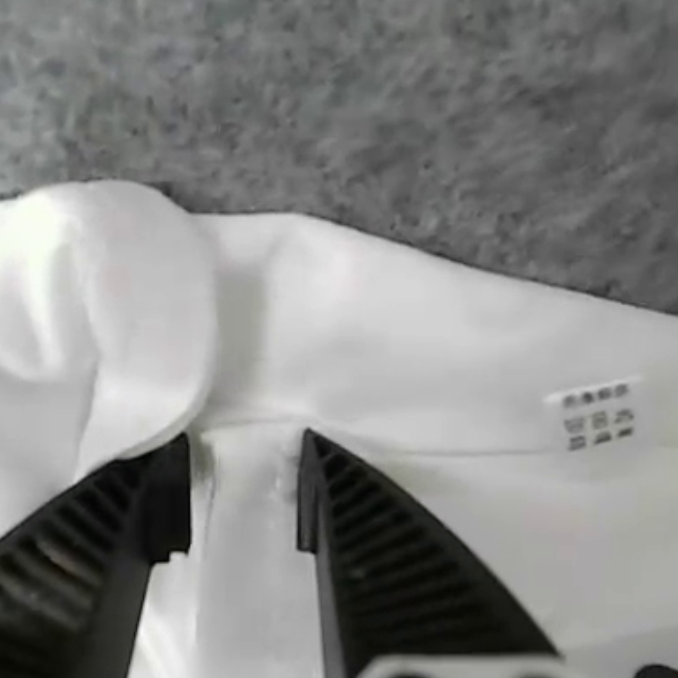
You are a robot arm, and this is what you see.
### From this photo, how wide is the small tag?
1.2 centimetres

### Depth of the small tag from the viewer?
11.8 centimetres

